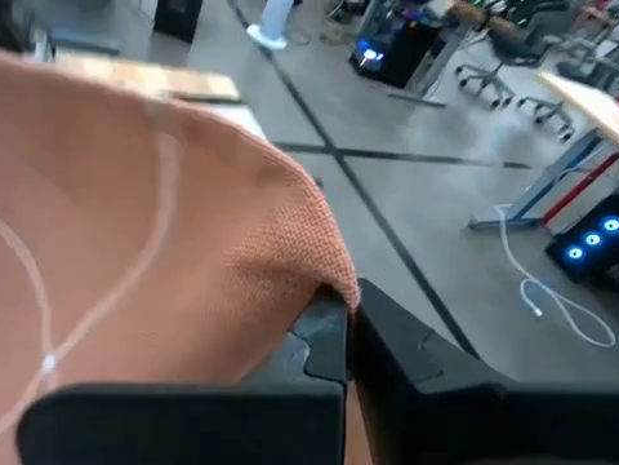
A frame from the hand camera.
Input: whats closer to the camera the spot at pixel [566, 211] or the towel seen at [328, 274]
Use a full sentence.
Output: Of the two, the spot at pixel [566, 211] and the towel seen at [328, 274], the one nearest the camera is the towel seen at [328, 274].
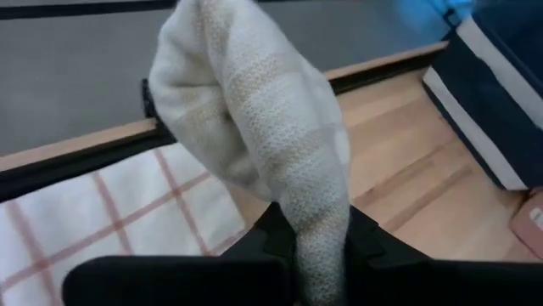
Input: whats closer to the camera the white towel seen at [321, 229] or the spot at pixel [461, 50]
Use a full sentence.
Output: Of the two, the white towel seen at [321, 229] and the spot at pixel [461, 50], the one nearest the camera is the white towel seen at [321, 229].
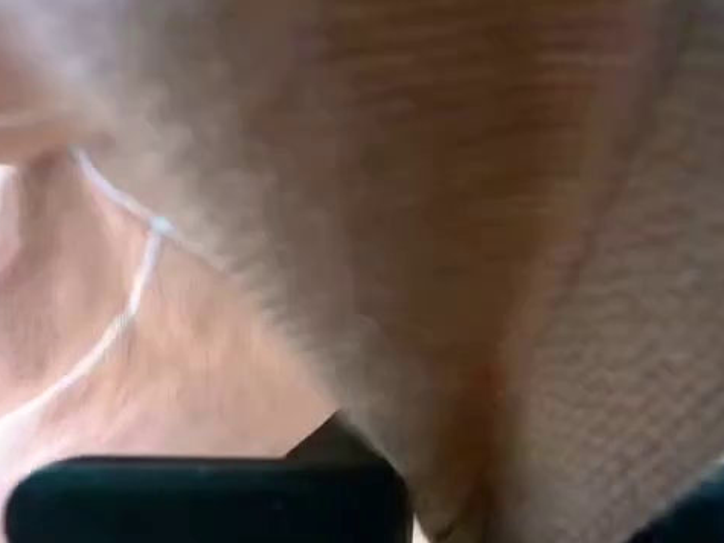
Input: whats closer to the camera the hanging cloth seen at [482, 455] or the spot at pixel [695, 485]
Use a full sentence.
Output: Of the two, the hanging cloth seen at [482, 455] and the spot at pixel [695, 485], the one nearest the camera is the spot at pixel [695, 485].
